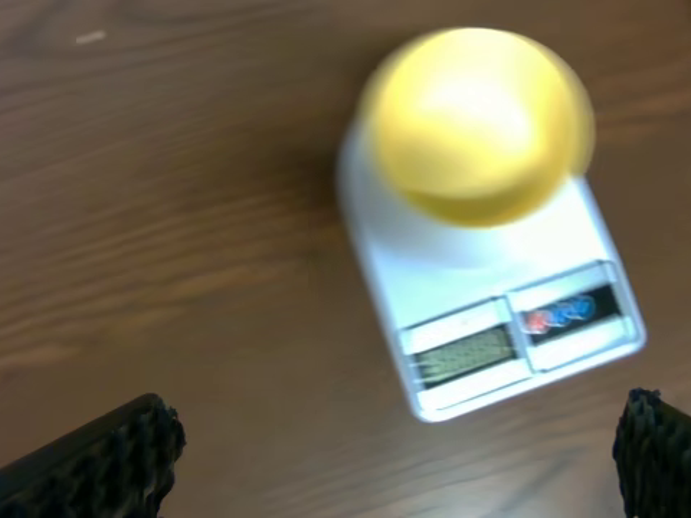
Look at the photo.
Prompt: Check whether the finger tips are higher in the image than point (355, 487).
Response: Yes.

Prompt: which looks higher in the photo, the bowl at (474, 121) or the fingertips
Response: The bowl at (474, 121) is higher in the photo.

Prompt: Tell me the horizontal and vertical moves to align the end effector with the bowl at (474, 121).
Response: Just 1.8in right and 0.8in up.

